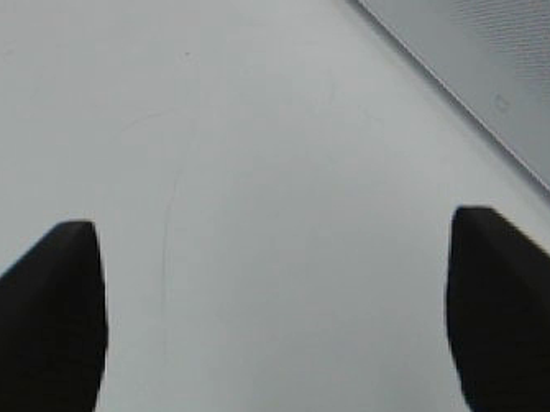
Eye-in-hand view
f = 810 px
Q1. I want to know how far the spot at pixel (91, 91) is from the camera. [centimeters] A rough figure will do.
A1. That's 46 cm.

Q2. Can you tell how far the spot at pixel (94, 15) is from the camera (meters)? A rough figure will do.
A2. Around 0.50 m.

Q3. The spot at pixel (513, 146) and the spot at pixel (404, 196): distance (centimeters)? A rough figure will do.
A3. Just about 6 cm.

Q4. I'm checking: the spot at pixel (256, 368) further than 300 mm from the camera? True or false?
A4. True

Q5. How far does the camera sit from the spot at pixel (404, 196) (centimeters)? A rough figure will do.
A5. 42 cm from the camera.

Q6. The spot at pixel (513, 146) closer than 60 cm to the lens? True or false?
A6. True

